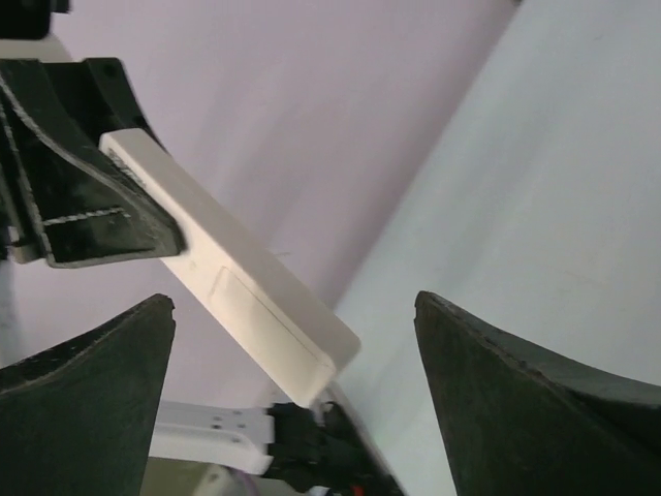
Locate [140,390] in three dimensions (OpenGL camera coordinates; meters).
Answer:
(-0.051, -0.038, -0.114)

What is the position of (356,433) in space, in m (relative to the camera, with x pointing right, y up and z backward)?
(0.036, -0.258, -0.621)

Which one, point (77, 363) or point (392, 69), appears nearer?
point (77, 363)

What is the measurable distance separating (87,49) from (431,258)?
22.64 inches

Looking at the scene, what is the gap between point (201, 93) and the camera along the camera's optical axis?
0.672m

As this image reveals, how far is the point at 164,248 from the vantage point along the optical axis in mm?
181

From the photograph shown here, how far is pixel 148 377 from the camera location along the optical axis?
119mm

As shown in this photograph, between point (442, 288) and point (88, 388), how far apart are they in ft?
1.875

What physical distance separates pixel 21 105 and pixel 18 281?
0.608 meters

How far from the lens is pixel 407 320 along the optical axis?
648 millimetres

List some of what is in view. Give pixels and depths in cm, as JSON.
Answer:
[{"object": "remote", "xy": [237, 274], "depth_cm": 17.1}]

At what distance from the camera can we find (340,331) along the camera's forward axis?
168 millimetres

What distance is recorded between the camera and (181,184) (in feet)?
0.612

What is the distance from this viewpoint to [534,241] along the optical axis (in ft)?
1.753

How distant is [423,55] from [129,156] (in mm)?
712

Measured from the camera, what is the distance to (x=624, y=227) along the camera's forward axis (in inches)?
17.99

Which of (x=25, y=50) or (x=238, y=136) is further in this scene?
(x=238, y=136)
